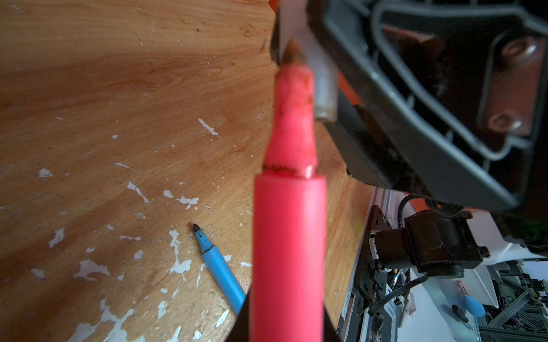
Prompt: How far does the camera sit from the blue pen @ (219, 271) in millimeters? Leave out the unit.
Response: 176

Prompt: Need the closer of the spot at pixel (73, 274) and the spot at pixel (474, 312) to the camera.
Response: spot at pixel (73, 274)

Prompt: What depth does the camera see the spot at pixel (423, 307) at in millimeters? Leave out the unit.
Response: 417

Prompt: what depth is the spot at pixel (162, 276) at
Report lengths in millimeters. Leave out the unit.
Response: 159

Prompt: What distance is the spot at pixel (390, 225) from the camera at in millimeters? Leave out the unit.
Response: 446

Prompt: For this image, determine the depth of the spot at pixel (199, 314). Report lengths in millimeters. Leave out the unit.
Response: 165

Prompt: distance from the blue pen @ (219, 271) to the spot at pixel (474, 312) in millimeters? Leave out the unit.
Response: 810

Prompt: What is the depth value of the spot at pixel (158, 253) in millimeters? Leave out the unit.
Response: 163

